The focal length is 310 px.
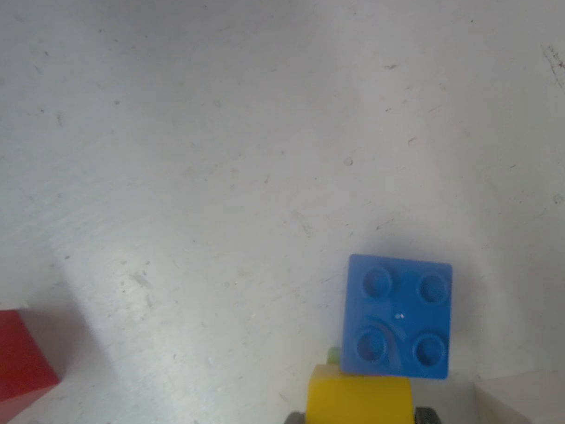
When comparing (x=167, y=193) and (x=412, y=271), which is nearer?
(x=412, y=271)

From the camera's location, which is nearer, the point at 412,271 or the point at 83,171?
the point at 412,271

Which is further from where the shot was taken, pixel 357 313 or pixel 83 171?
pixel 83 171

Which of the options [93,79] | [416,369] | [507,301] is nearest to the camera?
[416,369]

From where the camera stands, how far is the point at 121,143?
0.441ft

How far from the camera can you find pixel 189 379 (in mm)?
117

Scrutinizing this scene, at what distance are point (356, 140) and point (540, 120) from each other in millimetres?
84

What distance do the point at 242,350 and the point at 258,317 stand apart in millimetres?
13

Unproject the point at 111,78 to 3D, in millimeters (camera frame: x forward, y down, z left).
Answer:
(139, -48, 66)

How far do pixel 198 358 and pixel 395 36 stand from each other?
14.8 centimetres

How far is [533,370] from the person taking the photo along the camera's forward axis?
108mm

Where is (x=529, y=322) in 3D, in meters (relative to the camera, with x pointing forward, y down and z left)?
(0.112, 0.042, -0.101)

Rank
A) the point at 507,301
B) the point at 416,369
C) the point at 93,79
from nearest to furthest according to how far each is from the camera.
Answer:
the point at 416,369
the point at 507,301
the point at 93,79

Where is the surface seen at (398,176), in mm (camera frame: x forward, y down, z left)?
(126, -14, -49)

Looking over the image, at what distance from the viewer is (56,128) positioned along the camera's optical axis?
137 mm

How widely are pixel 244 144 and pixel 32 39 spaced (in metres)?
0.091

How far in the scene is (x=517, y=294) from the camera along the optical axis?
4.49 inches

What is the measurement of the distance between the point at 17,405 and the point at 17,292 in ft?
0.117

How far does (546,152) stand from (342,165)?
0.299 ft

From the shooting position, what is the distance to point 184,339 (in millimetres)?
119

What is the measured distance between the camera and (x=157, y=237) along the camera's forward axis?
12.7cm

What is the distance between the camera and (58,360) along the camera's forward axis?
12.1cm

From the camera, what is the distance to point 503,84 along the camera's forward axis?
0.131 m
